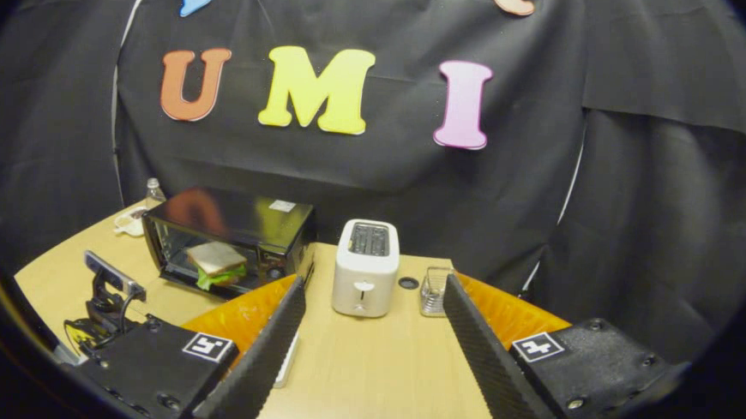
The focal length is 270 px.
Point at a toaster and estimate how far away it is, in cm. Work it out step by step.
Location: (366, 269)
Opposite edges: (335, 265), (397, 271)
Apparent span = sqrt((397 - 335)^2 + (271 - 265)^2) = 62 px
Actual span: about 11.0 cm
Depth = focal length * actual span / apparent span = 270 * 11.0 / 62 = 47.9 cm
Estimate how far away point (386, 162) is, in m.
0.773
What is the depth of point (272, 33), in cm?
73.3
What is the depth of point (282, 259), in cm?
40.2
